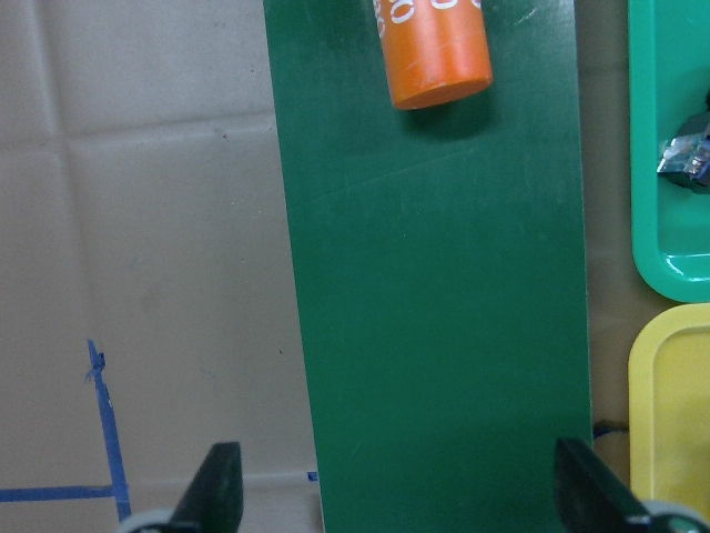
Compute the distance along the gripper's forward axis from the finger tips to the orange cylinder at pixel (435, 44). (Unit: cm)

6.7cm

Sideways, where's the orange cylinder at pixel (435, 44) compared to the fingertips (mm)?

20mm to the right

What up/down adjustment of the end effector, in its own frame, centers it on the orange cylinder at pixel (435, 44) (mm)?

146mm up

